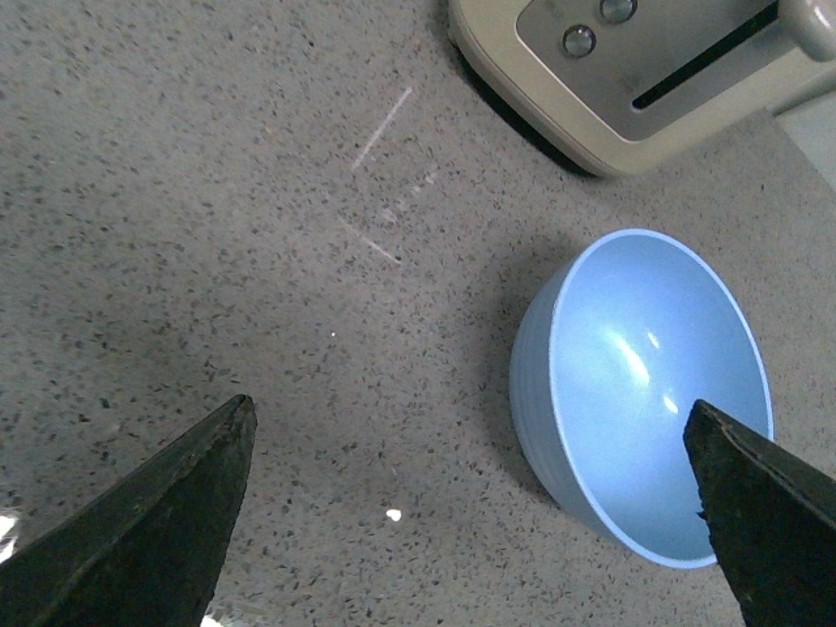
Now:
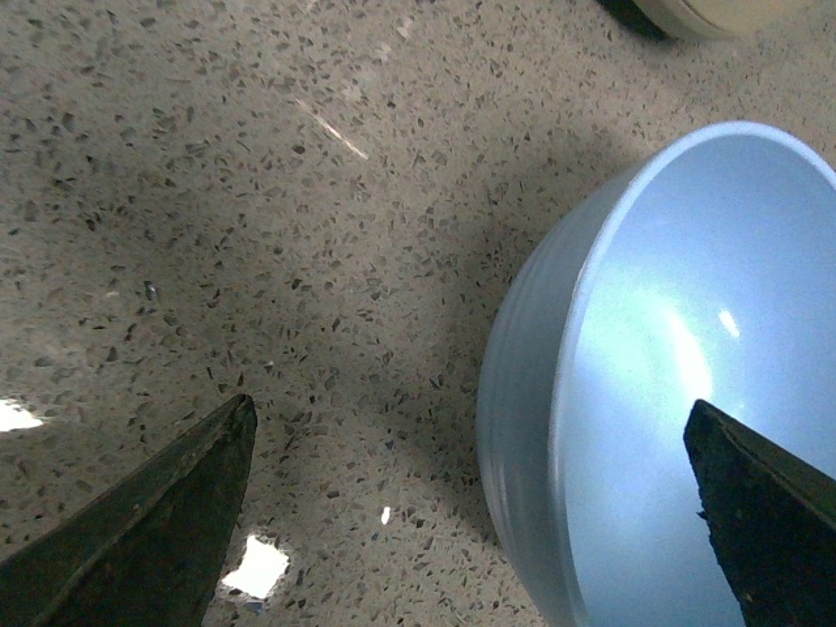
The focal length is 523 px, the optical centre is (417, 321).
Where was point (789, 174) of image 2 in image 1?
[666, 253]
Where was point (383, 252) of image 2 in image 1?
[445, 312]
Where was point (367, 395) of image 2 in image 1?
[444, 393]
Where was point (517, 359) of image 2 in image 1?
[531, 354]
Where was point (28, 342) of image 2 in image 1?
[282, 362]
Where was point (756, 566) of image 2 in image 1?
on the gripper
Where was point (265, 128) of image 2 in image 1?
[380, 248]
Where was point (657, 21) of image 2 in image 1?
[588, 169]
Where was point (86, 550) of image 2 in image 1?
on the gripper
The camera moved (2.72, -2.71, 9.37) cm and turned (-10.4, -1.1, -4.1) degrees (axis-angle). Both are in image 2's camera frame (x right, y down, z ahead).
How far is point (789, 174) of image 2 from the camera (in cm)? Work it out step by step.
In image 1: (666, 253)
Lens distortion: small
Corrected for the turn = (666, 253) rotated by (10.4, 1.1, 4.1) degrees = (696, 172)
Disparity in x = 696 − 789 = -93 px
Pixels from centre = 696 − 417 = 279 px
Depth = (focal length × move right − pixels from centre × move ahead) / disparity = (523 × 2.72 − 279 × 9.37) / (-93) = (1422.56 − 2614.23) / (-93) = -1191.67 / (-93) = 12.8 cm
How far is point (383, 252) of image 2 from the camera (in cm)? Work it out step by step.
In image 1: (445, 312)
Lens distortion: small
Corrected for the turn = (445, 312) rotated by (10.4, 1.1, 4.1) degrees = (460, 218)
Disparity in x = 460 − 383 = 77 px
Pixels from centre = 460 − 417 = 43 px
Depth = (focal length × move right − pixels from centre × move ahead) / disparity = (523 × 2.72 − 43 × 9.37) / 77 = (1422.56 − 402.91) / 77 = 1019.65 / 77 = 13.2 cm
